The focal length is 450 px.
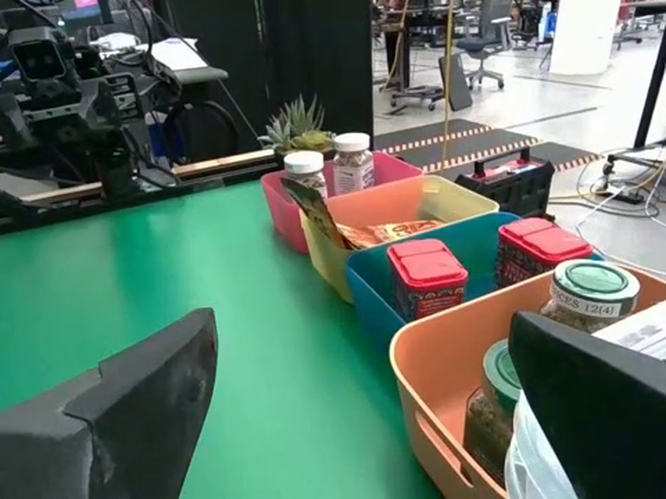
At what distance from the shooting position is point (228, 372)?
373 millimetres

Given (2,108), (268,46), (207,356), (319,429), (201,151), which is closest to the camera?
(207,356)

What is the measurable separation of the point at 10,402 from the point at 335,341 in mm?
270

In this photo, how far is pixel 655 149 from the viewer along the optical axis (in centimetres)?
281.9

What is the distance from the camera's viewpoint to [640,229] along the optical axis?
7.355 ft

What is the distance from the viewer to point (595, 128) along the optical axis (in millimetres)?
3625

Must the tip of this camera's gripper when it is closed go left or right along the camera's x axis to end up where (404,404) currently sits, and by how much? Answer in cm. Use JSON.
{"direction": "right", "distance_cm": 3.2}

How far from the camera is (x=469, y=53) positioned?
4.929 m

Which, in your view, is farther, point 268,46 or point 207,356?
point 268,46

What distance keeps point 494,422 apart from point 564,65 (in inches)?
235.12

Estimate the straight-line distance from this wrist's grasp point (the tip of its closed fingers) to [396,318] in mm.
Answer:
219

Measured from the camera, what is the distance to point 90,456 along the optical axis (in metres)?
0.057

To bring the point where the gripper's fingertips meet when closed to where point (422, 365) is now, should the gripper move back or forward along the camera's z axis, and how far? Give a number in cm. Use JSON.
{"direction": "forward", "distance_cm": 18.2}

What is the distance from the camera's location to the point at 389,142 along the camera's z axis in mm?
3725

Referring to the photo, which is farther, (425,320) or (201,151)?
(201,151)

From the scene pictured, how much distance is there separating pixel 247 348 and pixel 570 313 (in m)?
0.259

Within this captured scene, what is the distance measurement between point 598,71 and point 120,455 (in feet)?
20.790

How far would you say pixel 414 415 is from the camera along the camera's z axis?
248 millimetres

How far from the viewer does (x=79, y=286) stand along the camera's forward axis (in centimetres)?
50.9

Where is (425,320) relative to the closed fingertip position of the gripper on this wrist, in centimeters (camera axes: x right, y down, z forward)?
(4.9, 2.6, 17.3)

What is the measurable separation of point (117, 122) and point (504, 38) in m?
5.572

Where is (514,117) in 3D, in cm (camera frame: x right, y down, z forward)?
(163.7, -120.0, 410.0)

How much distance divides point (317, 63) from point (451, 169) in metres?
1.249

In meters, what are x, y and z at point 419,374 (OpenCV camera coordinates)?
(0.056, 0.081, 0.292)

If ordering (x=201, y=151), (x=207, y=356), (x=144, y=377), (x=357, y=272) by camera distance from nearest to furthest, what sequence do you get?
(x=144, y=377), (x=207, y=356), (x=357, y=272), (x=201, y=151)

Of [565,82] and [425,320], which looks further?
[565,82]

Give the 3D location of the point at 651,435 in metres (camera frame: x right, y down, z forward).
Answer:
(0.047, 0.028, 0.067)
